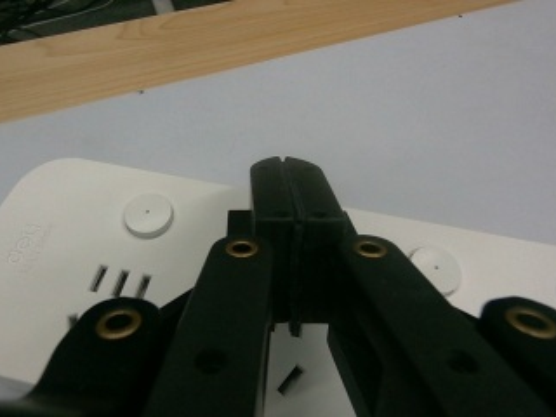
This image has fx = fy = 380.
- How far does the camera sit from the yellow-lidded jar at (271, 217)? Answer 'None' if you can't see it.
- None
